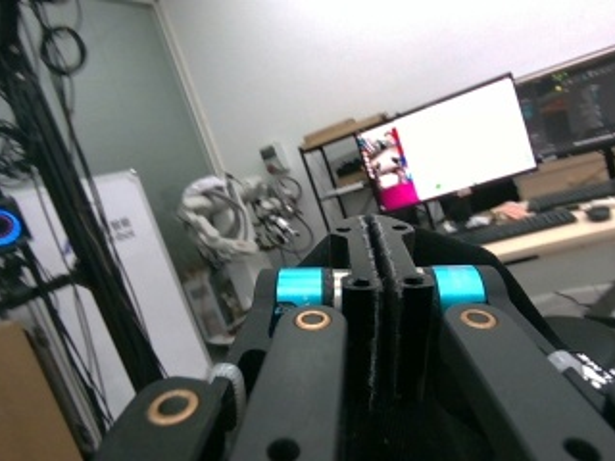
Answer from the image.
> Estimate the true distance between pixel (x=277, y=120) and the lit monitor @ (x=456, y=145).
About 6.9 ft.
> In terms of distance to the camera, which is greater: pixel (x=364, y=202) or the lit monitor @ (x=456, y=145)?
Pixel (x=364, y=202).
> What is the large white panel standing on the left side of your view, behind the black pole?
A whiteboard
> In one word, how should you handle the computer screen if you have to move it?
Carefully
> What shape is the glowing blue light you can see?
A ring
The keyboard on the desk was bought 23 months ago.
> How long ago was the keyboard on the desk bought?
23 months ago
